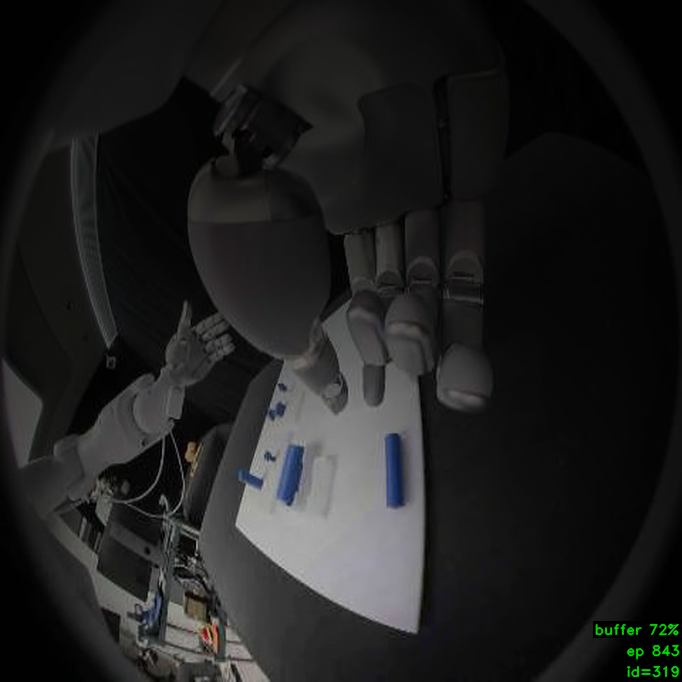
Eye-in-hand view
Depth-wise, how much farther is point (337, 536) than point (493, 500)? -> 0.063 m
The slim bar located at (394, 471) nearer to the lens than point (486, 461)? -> no
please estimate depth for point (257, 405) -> 0.539 m
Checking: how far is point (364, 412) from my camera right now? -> 0.213 m
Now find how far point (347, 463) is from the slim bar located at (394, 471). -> 0.072 m
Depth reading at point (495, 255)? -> 0.177 m
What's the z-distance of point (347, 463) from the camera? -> 0.191 m
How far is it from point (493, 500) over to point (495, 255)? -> 0.207 m
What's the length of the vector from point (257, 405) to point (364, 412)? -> 0.449 m
